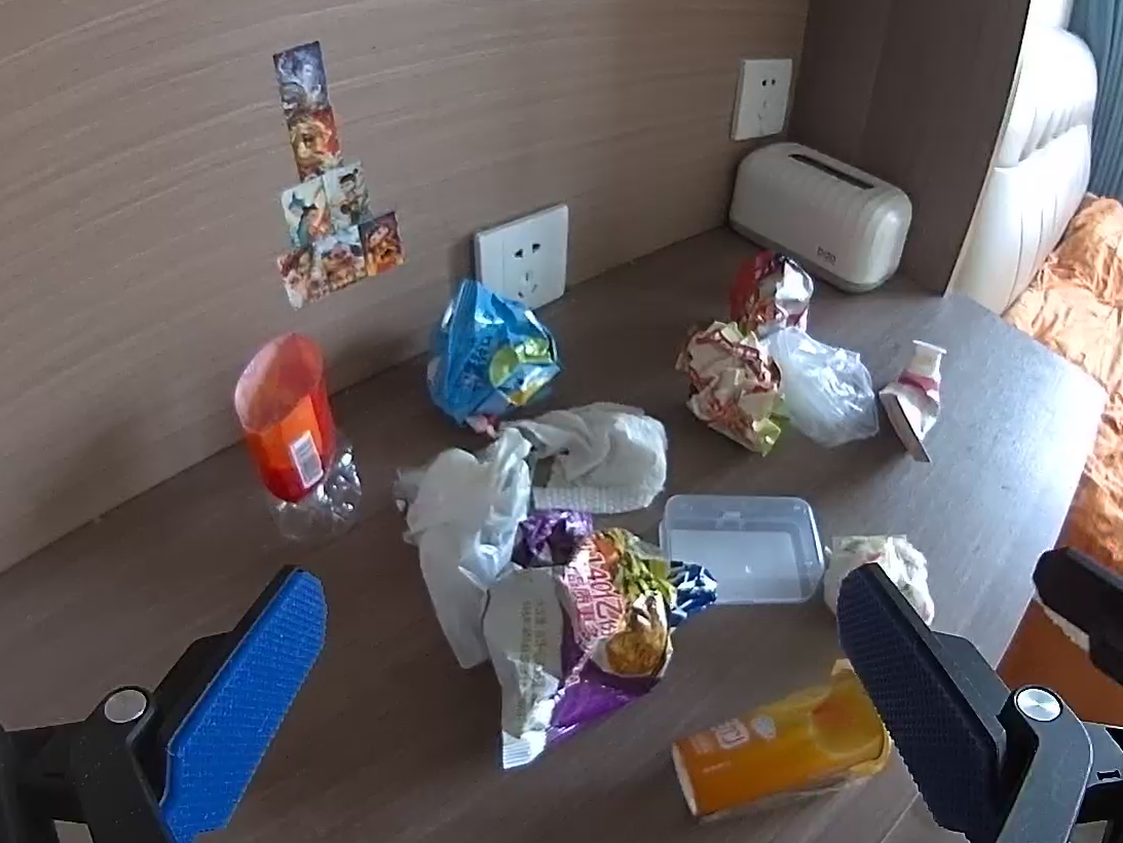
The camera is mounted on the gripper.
Input: Before the grasp: does the blue packet at pixel (490, 342) fit within a 4 centimetres grip aperture?
Options: No | Yes
Output: No
Input: Is it the blue packet at pixel (490, 342) or the wall socket at pixel (524, 254) that's farther from the camera?
Options: the wall socket | the blue packet
Output: the wall socket
